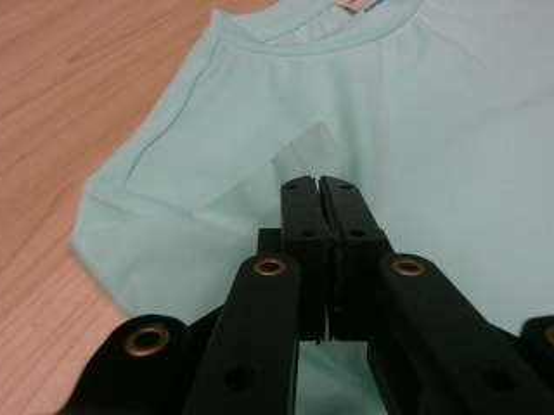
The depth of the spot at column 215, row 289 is 12.4 centimeters.
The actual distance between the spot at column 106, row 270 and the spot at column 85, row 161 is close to 5.1 centimeters.
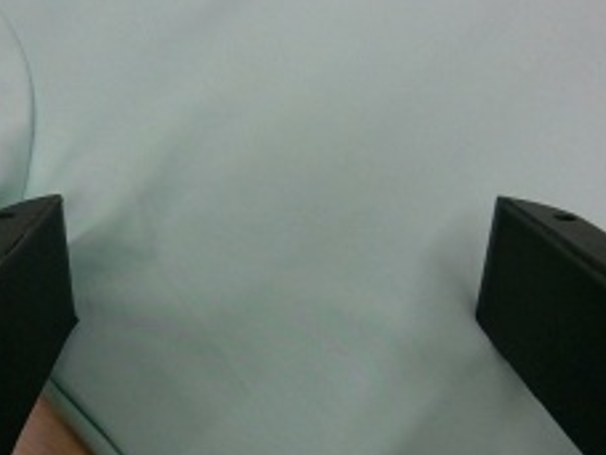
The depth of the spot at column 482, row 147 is 12.5 centimeters.
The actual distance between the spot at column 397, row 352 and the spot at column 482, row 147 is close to 4.9 centimeters.
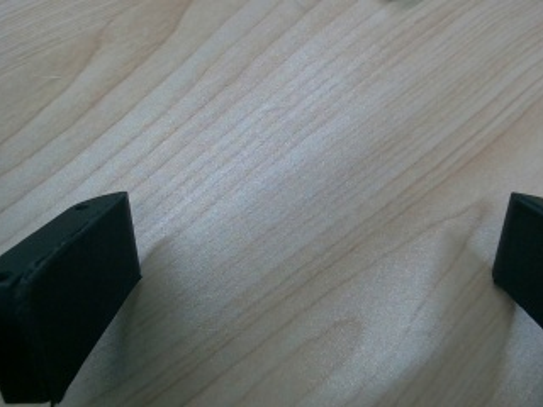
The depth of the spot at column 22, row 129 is 11.6 centimeters.
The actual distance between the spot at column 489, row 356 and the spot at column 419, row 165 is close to 5.3 centimeters.
